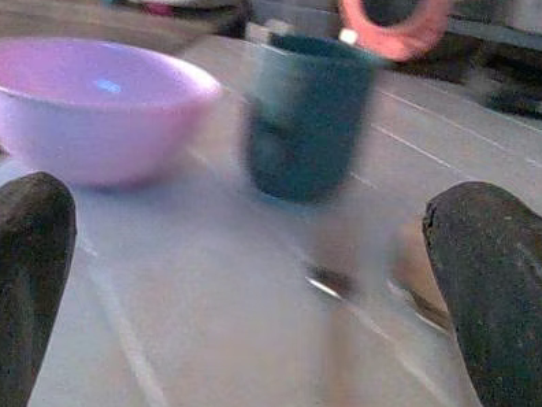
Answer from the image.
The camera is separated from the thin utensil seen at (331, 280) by 0.288 meters.
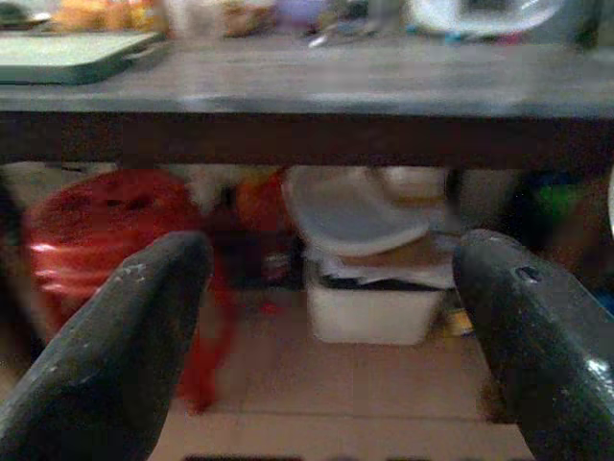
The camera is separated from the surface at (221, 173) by 1.037 meters.
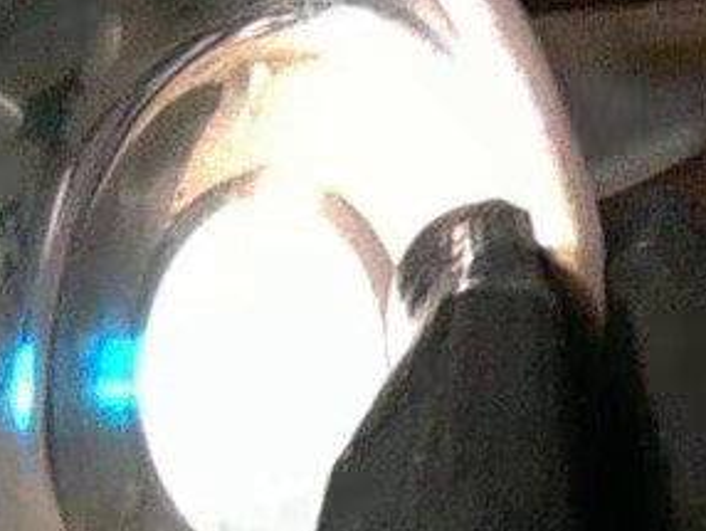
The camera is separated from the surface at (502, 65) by 0.088 meters.
